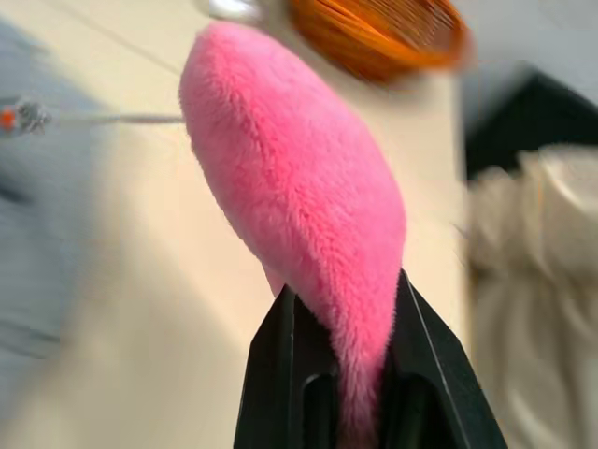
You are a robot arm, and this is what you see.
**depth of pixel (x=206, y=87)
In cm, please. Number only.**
6.4

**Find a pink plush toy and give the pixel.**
(x=299, y=179)

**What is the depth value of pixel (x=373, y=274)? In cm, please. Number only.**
6.1

